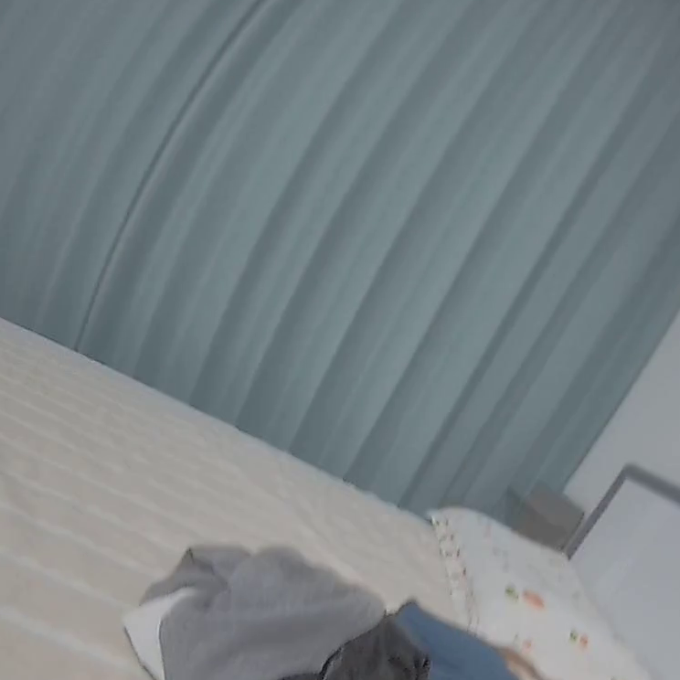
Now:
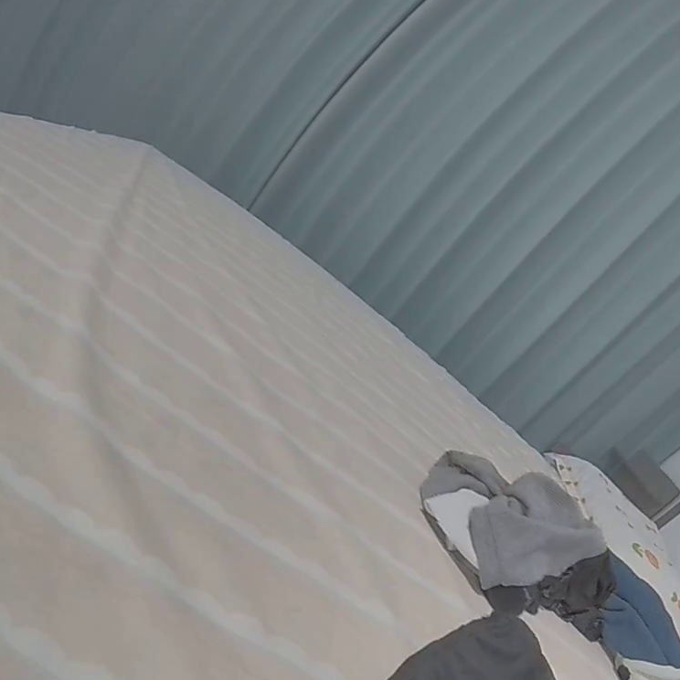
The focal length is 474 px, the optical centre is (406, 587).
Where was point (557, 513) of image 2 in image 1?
[291, 589]
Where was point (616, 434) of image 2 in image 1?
[507, 472]
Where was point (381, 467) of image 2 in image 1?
[81, 590]
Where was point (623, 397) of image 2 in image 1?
[501, 432]
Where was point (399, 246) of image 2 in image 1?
[230, 342]
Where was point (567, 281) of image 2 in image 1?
[405, 332]
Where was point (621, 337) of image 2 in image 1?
[478, 373]
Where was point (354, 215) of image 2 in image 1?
[179, 323]
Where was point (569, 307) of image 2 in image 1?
[416, 357]
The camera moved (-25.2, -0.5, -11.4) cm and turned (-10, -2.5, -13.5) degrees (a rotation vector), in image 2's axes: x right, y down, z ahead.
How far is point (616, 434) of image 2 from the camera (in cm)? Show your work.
Match in image 1: (507, 472)
Lens distortion: too large to triangulate
Depth by eye: about 166.1 cm
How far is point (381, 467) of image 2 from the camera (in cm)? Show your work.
Match in image 1: (81, 590)
Lens distortion: too large to triangulate
Depth by eye: about 51.9 cm
